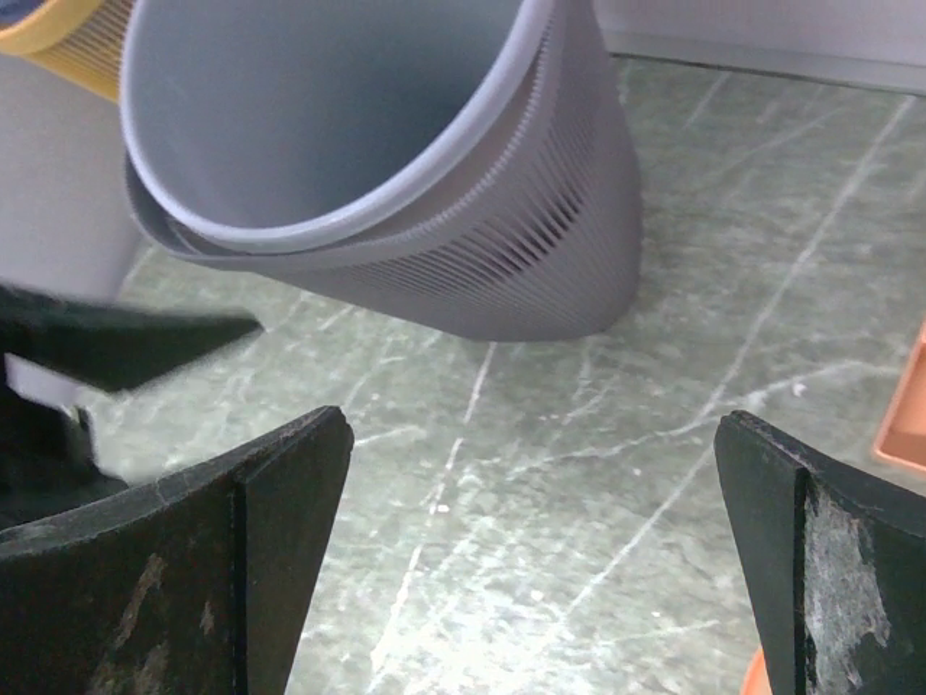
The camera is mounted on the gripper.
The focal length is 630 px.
The light grey smooth round bin near (507, 264): how far in front of the fingers, along the direction the hand points? Use cm.
=> around 17.2 cm
How far to the left or right of where the gripper is pointing is the light grey smooth round bin near (507, 264)? Use cm.
=> 2.1 cm left
